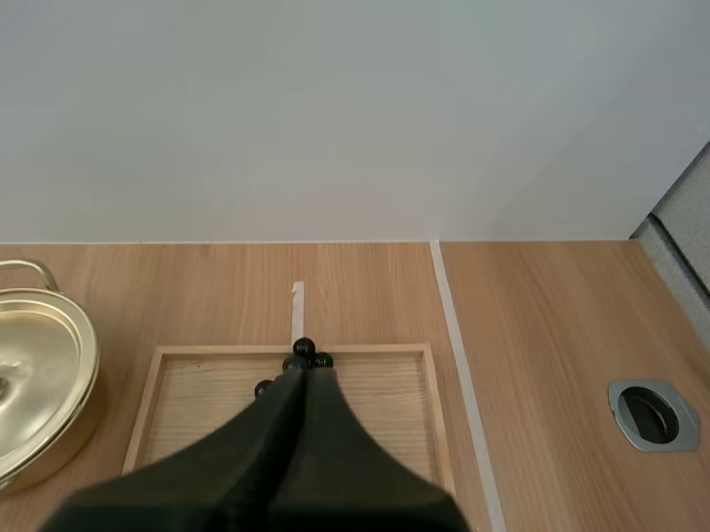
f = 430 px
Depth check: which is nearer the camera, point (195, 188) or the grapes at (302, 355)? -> the grapes at (302, 355)
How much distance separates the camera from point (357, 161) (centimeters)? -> around 43.2 cm
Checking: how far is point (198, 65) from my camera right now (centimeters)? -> around 34.4 cm
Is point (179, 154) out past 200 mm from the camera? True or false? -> true
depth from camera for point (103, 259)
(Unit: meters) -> around 0.490 m
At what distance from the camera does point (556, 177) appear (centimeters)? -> around 46.4 cm
